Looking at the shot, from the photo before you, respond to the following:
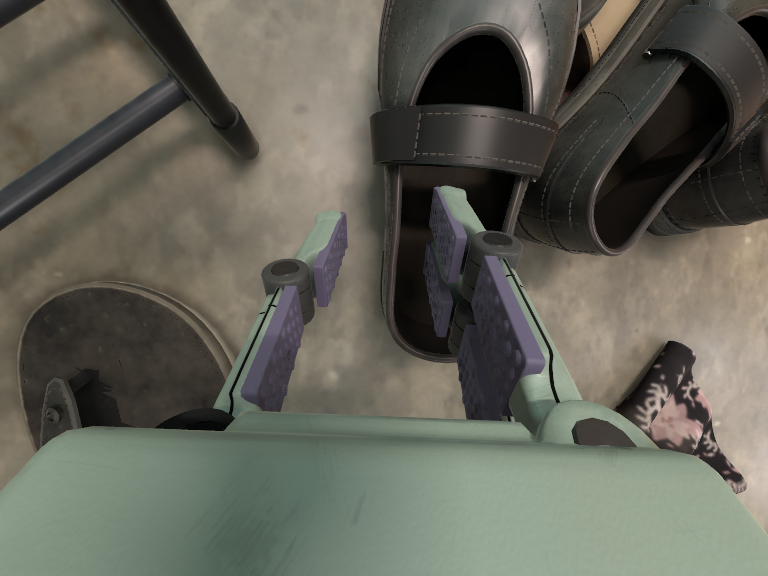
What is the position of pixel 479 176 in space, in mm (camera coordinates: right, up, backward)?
(53, 62, -169)

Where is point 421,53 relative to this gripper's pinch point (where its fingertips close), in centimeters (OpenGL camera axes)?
(1.5, 8.5, -0.1)

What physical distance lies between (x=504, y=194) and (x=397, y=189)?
0.068 m

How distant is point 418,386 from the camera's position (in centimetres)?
22.0

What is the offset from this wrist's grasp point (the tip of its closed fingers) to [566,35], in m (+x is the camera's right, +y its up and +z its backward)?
(0.075, 0.090, 0.002)

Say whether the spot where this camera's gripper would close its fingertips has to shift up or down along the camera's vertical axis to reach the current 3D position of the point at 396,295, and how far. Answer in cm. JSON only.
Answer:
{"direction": "down", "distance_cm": 2.1}

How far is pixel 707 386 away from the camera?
26.3cm

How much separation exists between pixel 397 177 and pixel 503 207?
0.067m

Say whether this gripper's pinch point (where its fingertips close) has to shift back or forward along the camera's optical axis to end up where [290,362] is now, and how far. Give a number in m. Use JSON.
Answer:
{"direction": "back", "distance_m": 0.044}

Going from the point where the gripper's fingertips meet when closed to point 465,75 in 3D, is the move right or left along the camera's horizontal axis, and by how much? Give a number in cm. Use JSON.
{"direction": "right", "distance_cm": 4.1}

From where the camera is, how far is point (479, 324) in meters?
0.081

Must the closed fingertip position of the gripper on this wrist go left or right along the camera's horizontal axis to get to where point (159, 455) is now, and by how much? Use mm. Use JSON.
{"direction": "left", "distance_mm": 27}

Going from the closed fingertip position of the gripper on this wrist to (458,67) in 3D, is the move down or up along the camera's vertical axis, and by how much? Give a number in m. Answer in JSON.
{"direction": "up", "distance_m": 0.099}

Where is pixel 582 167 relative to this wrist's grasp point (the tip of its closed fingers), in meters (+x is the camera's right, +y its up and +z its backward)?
(0.098, 0.044, -0.021)

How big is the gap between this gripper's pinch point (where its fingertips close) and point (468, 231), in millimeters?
41

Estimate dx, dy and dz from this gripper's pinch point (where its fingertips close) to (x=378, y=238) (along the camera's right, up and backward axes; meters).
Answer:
(-0.005, 0.018, -0.080)

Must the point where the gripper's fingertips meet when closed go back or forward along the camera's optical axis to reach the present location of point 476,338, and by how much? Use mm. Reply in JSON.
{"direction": "back", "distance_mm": 36}

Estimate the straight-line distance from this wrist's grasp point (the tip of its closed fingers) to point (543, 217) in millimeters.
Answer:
100

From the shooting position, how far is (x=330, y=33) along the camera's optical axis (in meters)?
0.197

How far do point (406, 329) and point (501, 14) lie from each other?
0.493 ft
